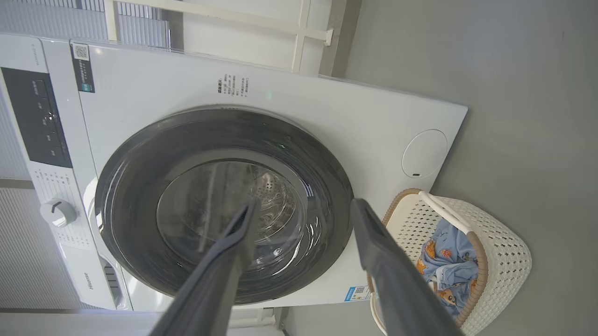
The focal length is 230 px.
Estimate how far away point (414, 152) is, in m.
0.451
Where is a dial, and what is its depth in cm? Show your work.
Position in the image: (58, 213)
Opposite edges: (51, 199), (66, 225)
Span in the image = √((66 − 51)² + (225 − 199)²) = 30 px
Physical span ≈ 5.1 cm
Depth = focal length × physical span / span in the image = 230 × 5.1 / 30 = 39.1 cm
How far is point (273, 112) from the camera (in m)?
0.366
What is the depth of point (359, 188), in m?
0.469
